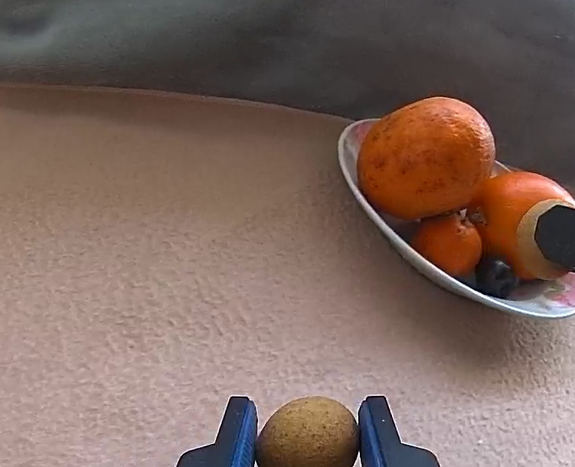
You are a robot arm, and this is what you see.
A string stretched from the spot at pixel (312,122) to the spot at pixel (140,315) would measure 0.196 m.
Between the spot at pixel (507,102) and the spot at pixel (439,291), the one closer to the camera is the spot at pixel (439,291).
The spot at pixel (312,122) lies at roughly 0.317 m from the camera.
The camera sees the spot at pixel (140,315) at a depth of 0.170 m.
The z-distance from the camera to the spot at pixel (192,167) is 0.250 m.
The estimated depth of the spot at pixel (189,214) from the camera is 0.221 m.
